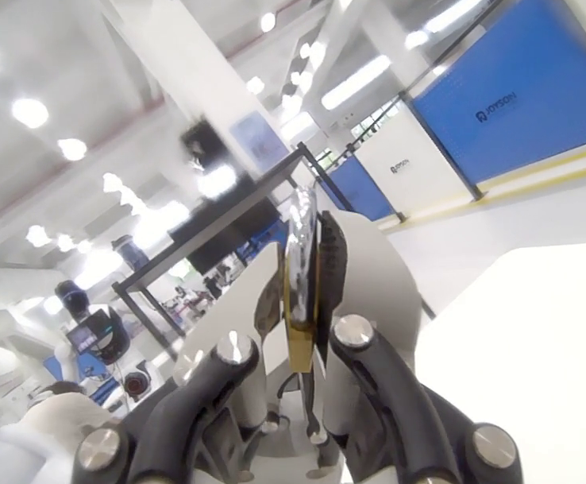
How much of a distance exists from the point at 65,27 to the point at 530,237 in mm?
3584

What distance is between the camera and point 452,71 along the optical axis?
2590mm

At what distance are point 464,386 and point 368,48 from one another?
576.0 cm

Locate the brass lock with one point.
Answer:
[301,339]

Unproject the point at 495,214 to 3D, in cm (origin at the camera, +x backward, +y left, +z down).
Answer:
(-270.3, -148.6, -20.5)

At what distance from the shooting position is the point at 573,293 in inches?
18.21

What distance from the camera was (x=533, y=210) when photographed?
2.281m

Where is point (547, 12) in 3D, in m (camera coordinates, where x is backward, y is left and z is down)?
(-1.867, -1.317, -1.191)

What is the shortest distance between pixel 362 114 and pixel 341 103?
366mm

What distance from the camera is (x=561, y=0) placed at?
1777mm

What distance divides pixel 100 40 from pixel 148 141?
1668 millimetres

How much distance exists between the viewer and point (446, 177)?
129.14 inches

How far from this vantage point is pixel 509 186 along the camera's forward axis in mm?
2768

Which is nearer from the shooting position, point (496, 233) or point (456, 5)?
point (496, 233)

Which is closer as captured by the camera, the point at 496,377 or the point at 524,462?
the point at 524,462

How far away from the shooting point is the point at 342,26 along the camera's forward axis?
184.69 inches

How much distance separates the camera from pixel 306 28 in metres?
4.626

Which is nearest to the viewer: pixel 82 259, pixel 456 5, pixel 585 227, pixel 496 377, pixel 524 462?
pixel 524 462
